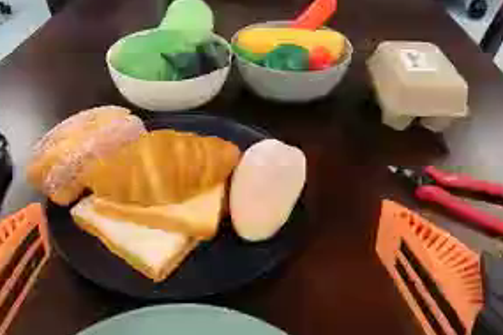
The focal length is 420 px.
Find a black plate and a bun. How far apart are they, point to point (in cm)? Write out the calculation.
Black plate: at (240, 265), depth ~ 35.5 cm
Bun: at (265, 191), depth ~ 36.8 cm
Gap in the image plane ~ 6.4 cm
Depth gap = 36.8 - 35.5 = 1.3 cm
Straight-line distance = sqrt(gap in the image plane**2 + depth gap**2) = sqrt(6.4**2 + 1.3**2) = 6.5 cm
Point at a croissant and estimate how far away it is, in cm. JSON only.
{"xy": [168, 163], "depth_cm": 35.4}
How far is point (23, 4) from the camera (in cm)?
292.2
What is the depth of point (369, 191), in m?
0.437
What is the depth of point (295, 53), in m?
0.538
